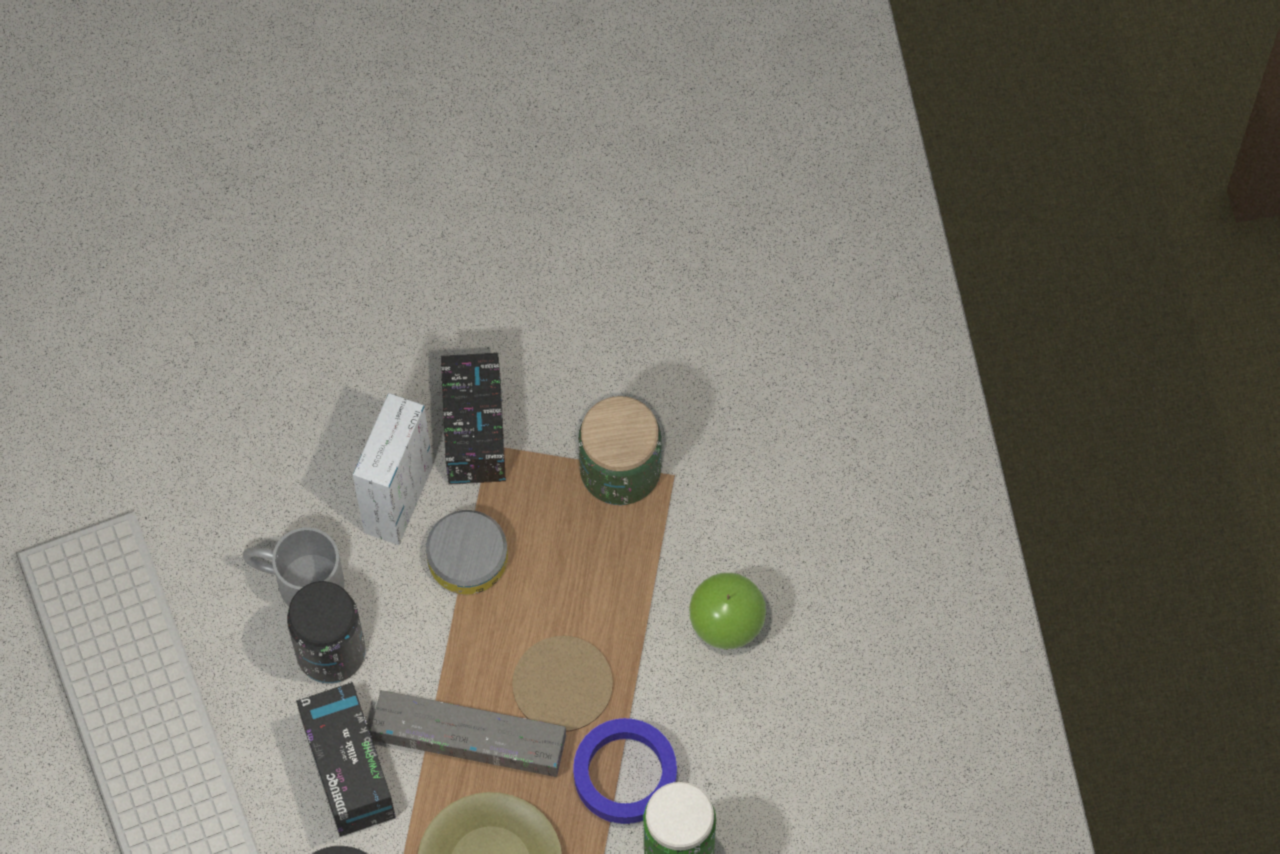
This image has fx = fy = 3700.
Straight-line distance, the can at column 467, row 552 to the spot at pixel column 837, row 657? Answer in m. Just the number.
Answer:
0.40
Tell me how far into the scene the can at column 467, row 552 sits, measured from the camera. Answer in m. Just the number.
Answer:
3.86
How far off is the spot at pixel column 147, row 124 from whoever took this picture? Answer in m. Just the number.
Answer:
4.10
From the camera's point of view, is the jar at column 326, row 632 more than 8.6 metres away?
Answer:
no
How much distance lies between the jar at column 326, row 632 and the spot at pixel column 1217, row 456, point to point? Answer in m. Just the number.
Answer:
1.50
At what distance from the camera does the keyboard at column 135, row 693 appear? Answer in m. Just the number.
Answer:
3.83
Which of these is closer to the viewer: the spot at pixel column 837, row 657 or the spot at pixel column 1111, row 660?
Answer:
spot at pixel column 837, row 657
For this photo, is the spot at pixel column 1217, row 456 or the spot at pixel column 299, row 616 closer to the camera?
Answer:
spot at pixel column 299, row 616
